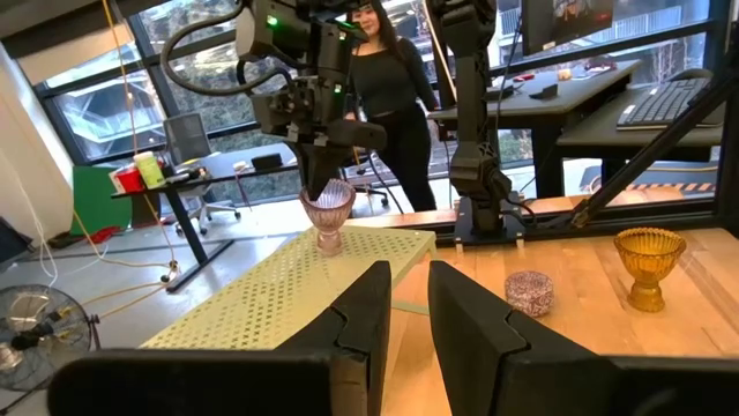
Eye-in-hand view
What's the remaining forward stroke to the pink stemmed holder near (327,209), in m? Roughly 0.335m.
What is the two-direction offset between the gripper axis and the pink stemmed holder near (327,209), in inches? 2.6in left and 3.9in down.
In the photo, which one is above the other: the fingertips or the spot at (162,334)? The fingertips.
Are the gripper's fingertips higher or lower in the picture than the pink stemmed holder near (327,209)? Lower.
